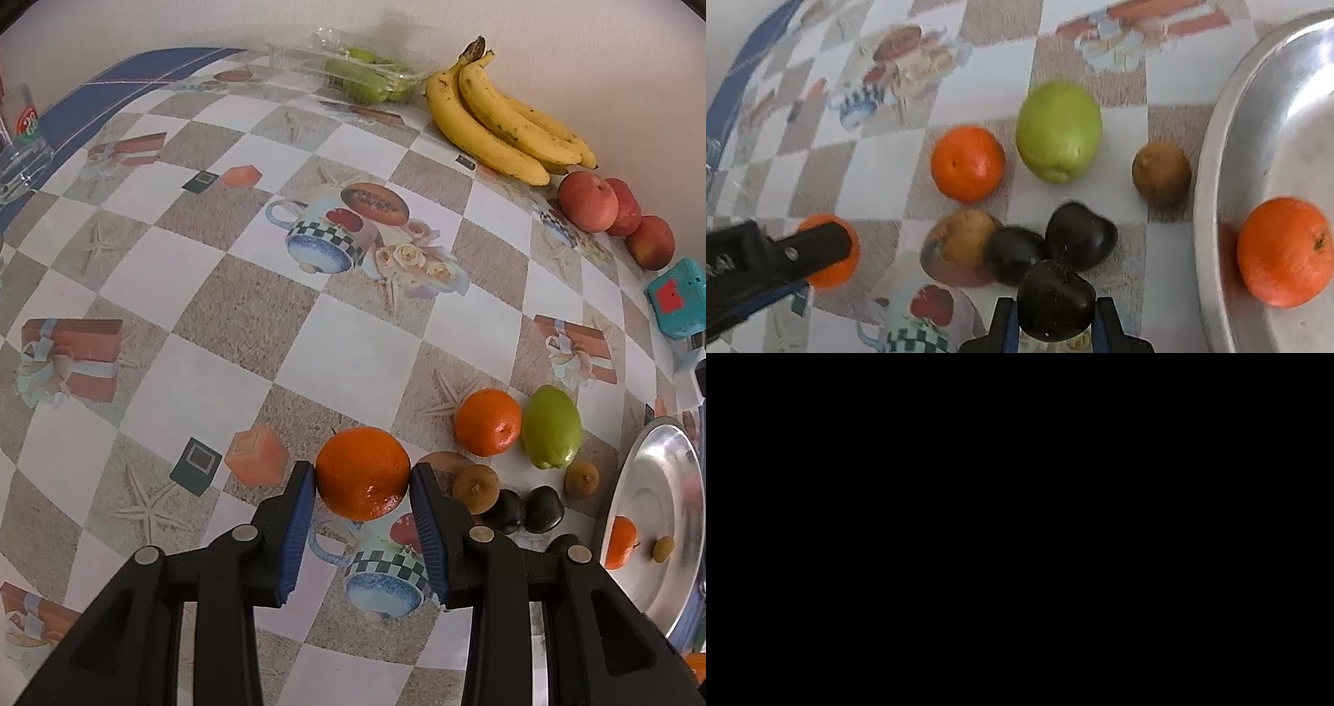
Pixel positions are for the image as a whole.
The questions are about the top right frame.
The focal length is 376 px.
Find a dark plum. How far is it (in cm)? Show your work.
Location: (1055, 300)
Edge pixels: (1038, 340), (1071, 269)
Size in pixels = sqrt((1071 - 1038)^2 + (340 - 269)^2) = 78 px
Actual size: about 2.6 cm
Distance = focal length * actual size / size in pixels = 376 * 2.6 / 78 = 12.5 cm
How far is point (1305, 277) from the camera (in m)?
0.10
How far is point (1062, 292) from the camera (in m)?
0.12
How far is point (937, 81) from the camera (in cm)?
23.6
